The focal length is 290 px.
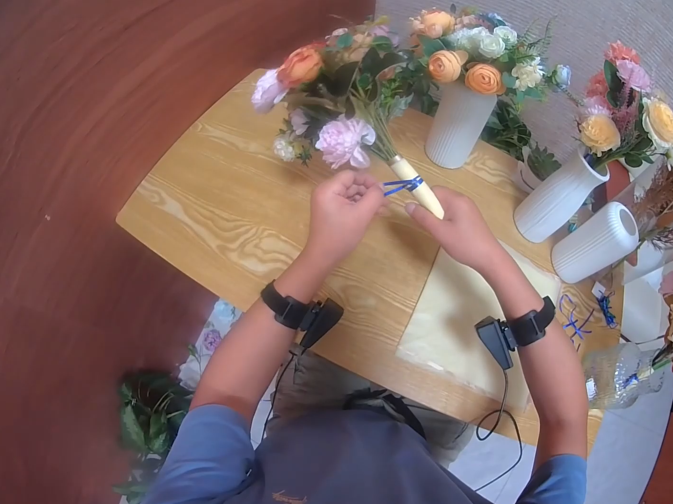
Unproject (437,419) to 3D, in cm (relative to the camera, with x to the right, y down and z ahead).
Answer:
(21.8, 36.3, 53.3)

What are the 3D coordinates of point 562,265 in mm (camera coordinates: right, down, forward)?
(459, 20, 467)

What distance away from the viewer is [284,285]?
13.57 inches

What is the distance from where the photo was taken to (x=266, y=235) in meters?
0.521

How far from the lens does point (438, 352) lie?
423mm

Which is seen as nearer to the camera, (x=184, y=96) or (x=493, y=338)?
(x=493, y=338)

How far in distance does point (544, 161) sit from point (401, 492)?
638 millimetres

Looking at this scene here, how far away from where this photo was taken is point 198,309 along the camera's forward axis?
1119mm

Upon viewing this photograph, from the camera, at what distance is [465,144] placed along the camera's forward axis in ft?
1.711

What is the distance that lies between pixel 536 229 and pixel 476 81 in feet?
1.056

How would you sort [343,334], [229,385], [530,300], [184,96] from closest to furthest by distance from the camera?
[530,300]
[229,385]
[343,334]
[184,96]

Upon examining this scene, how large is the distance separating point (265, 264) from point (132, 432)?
0.796 metres

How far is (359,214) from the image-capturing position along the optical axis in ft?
1.076

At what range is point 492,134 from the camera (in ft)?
3.831

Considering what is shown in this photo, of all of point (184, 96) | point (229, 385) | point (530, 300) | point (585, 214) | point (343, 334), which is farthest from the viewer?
point (184, 96)

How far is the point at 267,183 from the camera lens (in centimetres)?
56.5

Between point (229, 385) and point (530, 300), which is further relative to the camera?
point (229, 385)

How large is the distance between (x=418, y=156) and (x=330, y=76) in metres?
0.383

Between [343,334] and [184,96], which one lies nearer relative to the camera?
[343,334]

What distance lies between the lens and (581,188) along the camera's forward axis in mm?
349

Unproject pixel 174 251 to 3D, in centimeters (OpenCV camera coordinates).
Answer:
(-31.3, -0.4, 50.7)

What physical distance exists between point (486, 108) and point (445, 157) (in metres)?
0.153

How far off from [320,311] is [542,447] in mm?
335
